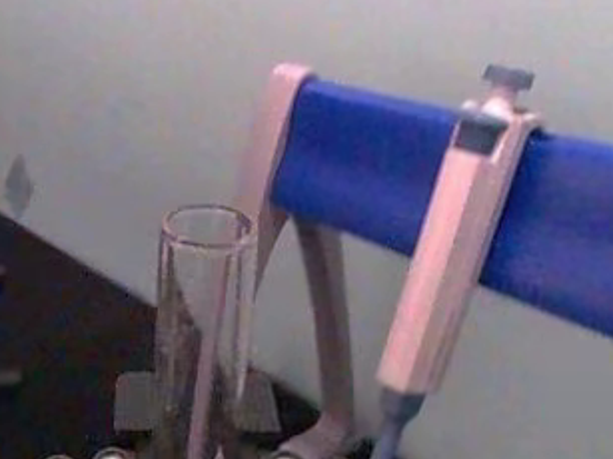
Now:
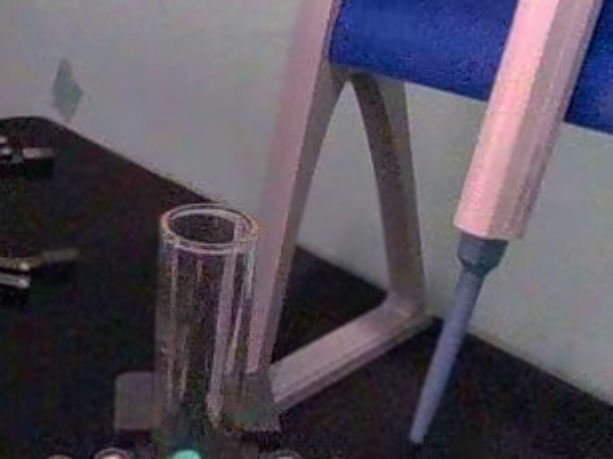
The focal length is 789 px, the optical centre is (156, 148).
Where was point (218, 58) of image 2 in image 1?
[168, 173]
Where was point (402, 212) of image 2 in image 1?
[336, 341]
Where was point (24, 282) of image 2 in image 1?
out of view
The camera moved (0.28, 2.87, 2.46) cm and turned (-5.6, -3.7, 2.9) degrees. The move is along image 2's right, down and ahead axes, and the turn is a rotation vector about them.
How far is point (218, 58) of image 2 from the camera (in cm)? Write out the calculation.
In image 1: (168, 173)
Lens distortion: small
Without the rotation = (168, 173) rotated by (5.6, 3.7, -2.9) degrees = (218, 94)
Disparity in y = 94 − 58 = 36 px
Pixels from centre = 94 − 148 = -54 px
Depth = (focal length × move down − pixels from centre × move ahead) ÷ disparity = (789 × 2.87 − (-54) × 2.46) ÷ 36 = (2264.43 − (-132.84)) ÷ 36 = 2397.27 ÷ 36 = 66.6 cm
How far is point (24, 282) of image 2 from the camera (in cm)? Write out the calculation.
In image 1: out of view, so can't triangulate
Depth ≈ 38.7 cm
